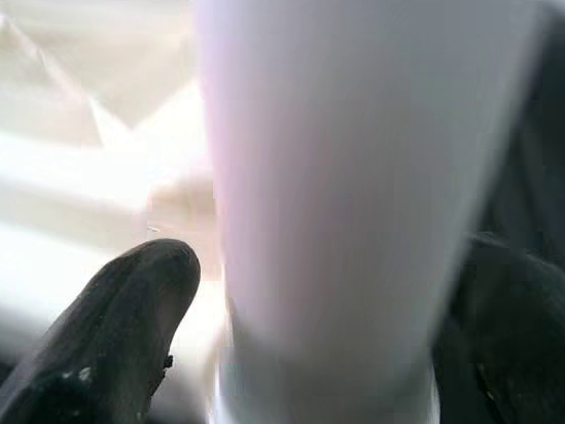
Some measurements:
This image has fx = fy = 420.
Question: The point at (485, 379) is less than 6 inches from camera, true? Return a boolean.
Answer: true

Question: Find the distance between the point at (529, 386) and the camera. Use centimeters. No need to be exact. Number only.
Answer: 7

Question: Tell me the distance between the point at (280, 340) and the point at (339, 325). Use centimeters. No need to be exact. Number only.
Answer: 1

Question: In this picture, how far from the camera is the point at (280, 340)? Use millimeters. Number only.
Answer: 67

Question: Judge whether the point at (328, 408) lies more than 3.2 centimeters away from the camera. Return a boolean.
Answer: true

